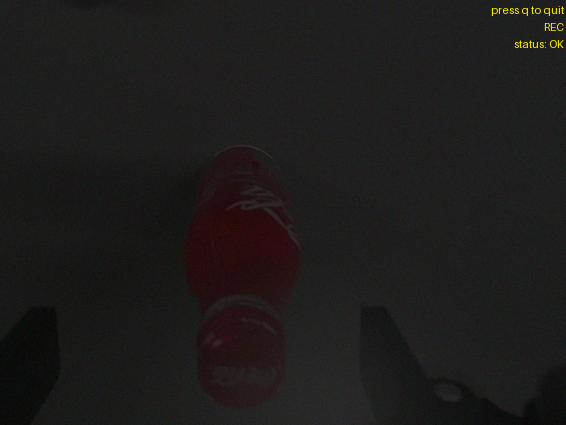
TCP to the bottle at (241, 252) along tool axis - 0.040 meters
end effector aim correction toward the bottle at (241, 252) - right 0.012 meters; up 0.006 meters
